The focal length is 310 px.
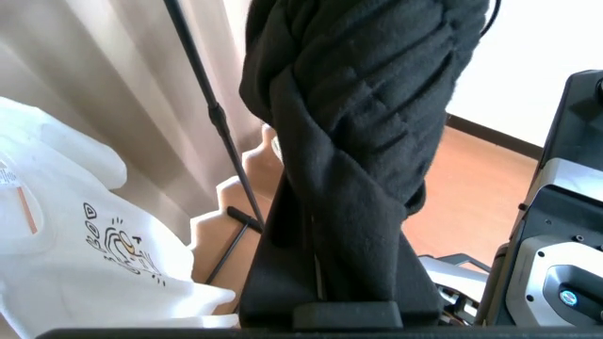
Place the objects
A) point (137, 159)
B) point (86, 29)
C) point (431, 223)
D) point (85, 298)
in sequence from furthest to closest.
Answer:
point (431, 223) → point (137, 159) → point (86, 29) → point (85, 298)

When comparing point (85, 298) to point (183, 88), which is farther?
point (183, 88)

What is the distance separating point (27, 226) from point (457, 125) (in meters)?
1.635

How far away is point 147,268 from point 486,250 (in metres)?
1.284

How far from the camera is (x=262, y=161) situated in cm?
152.0

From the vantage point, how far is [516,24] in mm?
1049

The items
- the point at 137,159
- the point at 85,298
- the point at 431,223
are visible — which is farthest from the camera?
the point at 431,223

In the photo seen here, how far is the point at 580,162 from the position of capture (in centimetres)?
44.0

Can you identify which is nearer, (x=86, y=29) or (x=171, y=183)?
(x=86, y=29)

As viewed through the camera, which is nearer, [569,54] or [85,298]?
[85,298]

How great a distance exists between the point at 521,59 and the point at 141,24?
125.6 centimetres

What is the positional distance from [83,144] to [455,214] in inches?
55.23

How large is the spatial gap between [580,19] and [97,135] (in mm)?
1443

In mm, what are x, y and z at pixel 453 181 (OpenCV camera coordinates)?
(737, 61, 1476)

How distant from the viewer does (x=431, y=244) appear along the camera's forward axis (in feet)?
4.351

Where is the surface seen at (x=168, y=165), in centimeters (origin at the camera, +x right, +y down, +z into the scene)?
(-42.9, -1.1, 100.4)

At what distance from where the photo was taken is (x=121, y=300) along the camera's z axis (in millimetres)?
495

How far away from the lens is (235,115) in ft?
3.944

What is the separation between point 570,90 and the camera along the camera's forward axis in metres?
0.505

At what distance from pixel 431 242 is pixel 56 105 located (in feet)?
4.455

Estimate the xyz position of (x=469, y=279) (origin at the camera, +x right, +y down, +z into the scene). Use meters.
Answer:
(0.554, 0.362, 1.002)

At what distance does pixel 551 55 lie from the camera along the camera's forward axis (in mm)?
1067

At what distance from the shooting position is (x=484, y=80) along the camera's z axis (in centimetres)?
126.6
